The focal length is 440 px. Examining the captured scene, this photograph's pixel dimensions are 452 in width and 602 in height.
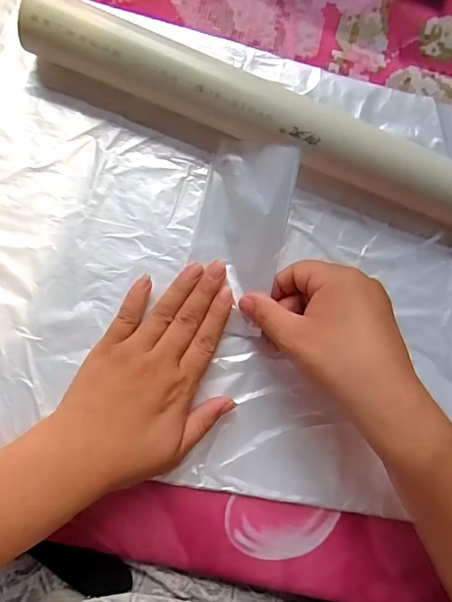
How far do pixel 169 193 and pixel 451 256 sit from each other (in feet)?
0.69

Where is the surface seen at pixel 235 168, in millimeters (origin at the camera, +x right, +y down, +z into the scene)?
(6, -88, 296)

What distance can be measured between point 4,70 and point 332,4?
233 millimetres

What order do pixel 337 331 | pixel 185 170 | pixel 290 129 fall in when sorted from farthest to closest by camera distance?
pixel 185 170
pixel 290 129
pixel 337 331

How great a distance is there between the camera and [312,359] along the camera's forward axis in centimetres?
24.8

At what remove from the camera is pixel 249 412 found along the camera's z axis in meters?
0.31

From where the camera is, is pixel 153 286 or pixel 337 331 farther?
pixel 153 286

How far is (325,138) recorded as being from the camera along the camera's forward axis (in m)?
0.28

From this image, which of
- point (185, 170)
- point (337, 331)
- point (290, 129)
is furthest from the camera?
point (185, 170)

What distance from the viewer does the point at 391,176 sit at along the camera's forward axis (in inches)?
11.85

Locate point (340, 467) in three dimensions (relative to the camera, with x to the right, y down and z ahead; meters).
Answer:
(0.080, 0.116, 0.310)

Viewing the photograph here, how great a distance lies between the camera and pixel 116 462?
0.815 feet

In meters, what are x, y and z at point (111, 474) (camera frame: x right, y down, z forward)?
(-0.064, 0.097, 0.248)

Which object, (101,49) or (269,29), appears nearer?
(101,49)

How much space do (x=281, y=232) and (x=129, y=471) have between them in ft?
0.57

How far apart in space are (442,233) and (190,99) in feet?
0.67

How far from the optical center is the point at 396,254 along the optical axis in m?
0.32

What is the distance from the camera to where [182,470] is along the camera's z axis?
0.973 ft

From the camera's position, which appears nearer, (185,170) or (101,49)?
(101,49)

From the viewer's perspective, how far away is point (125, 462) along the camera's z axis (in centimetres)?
25.2

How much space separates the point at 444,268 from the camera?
32.6 centimetres

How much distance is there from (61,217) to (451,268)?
0.912 ft

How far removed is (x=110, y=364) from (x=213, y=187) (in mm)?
135
